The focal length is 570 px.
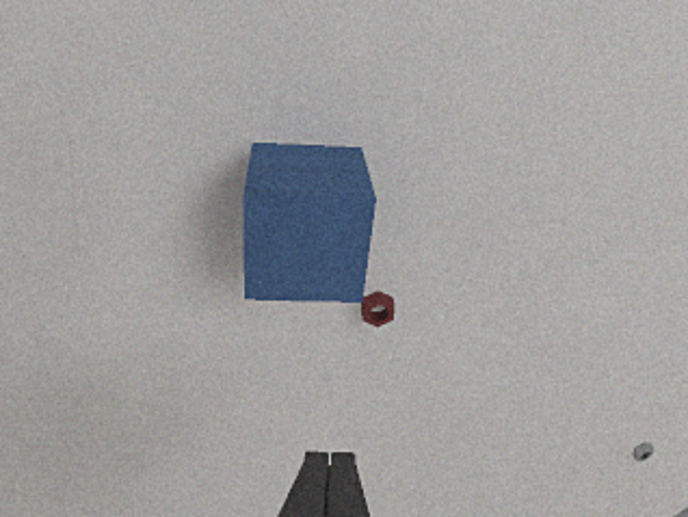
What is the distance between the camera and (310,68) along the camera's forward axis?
0.587ft

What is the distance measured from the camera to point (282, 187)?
16.6cm

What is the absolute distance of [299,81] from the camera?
0.595ft

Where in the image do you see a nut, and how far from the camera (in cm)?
(381, 314), 23.7 cm

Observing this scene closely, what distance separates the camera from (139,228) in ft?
0.681

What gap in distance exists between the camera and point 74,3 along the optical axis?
6.21 inches

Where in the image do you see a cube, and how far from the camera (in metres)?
(308, 223), 0.168 metres

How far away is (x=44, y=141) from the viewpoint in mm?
184

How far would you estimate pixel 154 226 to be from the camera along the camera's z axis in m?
0.208
